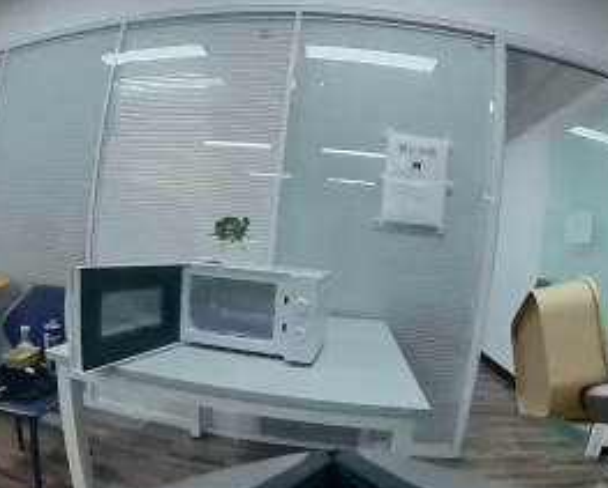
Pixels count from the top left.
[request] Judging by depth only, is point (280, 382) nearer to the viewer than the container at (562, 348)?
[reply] no
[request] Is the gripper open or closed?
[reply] The gripper looks closed, with its jaws meeting at the bottom edge.
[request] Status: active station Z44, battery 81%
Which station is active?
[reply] Station Z44
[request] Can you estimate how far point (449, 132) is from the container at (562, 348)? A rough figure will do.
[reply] around 1.8m
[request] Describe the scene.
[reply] A white table with a kitchen appliance and a small potted plant stands in front of a glass partition with blinds. A chair holding some items is on the left, and a tan, box-like object is on the right. The floor looks like wood, and ceiling lights reflect in the glass.
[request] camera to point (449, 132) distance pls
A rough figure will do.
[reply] around 1.7m
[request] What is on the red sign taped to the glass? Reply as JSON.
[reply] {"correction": "the sign is white, not red", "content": "dark printed text and a small dark symbol"}
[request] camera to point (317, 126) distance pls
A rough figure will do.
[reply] around 1.8m
